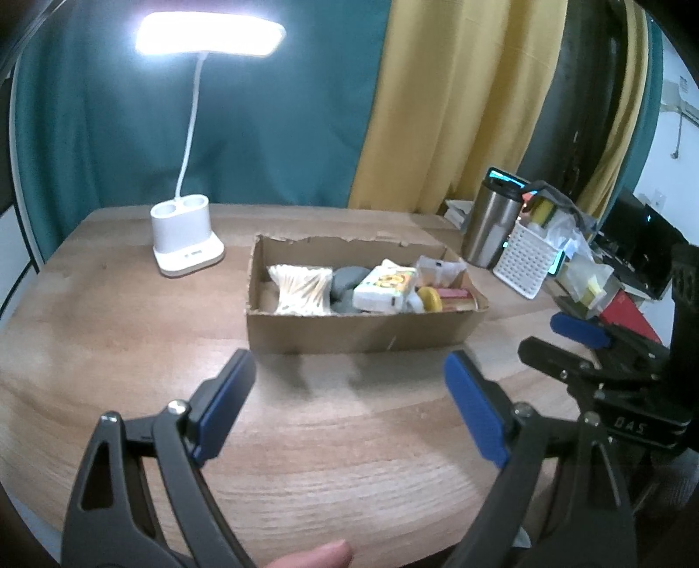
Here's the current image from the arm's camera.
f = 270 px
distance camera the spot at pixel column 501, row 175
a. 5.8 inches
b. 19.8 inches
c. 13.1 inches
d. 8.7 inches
b. 19.8 inches
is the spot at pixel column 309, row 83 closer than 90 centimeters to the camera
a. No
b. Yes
b. Yes
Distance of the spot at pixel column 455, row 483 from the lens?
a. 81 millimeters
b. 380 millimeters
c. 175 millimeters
c. 175 millimeters
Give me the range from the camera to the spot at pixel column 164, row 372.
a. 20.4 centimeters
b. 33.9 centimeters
a. 20.4 centimeters
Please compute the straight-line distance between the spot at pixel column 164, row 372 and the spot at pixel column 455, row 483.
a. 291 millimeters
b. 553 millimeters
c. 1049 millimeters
a. 291 millimeters
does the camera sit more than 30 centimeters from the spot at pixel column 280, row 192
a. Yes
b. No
a. Yes
